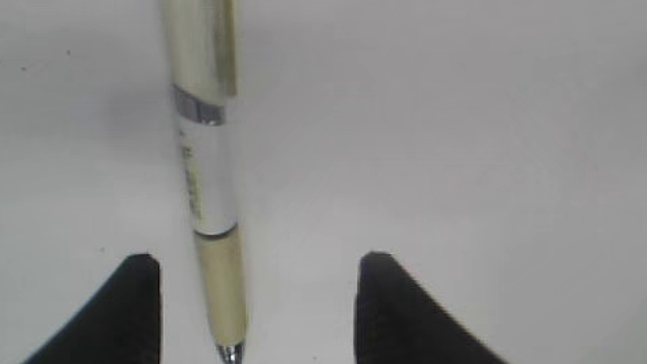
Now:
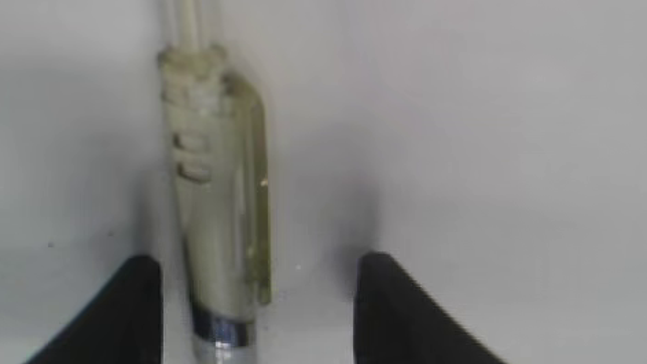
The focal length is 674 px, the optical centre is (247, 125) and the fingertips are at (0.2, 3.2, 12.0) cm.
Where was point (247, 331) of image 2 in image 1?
[220, 113]
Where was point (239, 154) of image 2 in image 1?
out of view
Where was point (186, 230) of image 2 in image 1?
[169, 27]
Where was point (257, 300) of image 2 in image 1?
[227, 94]
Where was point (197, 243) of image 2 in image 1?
[178, 39]
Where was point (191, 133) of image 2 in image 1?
out of view
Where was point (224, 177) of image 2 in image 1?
out of view
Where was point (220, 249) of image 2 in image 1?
[196, 46]
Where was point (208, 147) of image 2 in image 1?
out of view
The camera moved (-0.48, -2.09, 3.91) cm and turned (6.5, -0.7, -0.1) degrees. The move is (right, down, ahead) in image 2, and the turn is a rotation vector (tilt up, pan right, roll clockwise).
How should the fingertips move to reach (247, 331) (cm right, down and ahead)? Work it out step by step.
Same point in image 1: (220, 113)
Lens distortion: small
Without the rotation = (220, 113) rotated by (-6.5, 0.7, 0.1) degrees = (228, 190)
Parallax in y = 190 - 331 = -141 px
Pixels from centre = 190 - 125 = 65 px
Depth = (focal length * move down - pixels from centre * move ahead) / parallax = (674 * (-2.09) - 65 * 3.91) / (-141) = (-1408.66 - 254.15) / (-141) = -1662.81 / (-141) = 11.8 cm
Right of the camera = (x - centre x) * depth / focal length = (247 - 247) * 11.8 / 674 = 0.0 cm
Down from the camera = (y - centre y) * depth / focal length = (331 - 125) * 11.8 / 674 = 3.6 cm
Offset = (right, down, depth) - fingertips = (0.0, 3.6, 11.8) - (0.2, 3.2, 12.0) = (-0.2, 0.4, -0.2) cm
Would the fingertips close on that exact spot? yes
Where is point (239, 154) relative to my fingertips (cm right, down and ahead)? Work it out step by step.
Same point in image 1: out of view, so can't triangulate
Depth by eye: about 10.6 cm
Right of the camera = (x - centre x) * depth / focal length = (239 - 247) * 10.6 / 674 = -0.1 cm
Down from the camera = (y - centre y) * depth / focal length = (154 - 125) * 10.6 / 674 = 0.5 cm
Offset = (right, down, depth) - fingertips = (-0.1, 0.5, 10.6) - (0.2, 3.2, 12.0) = (-0.3, -2.7, -1.4) cm
Would the fingertips close on that exact spot? no
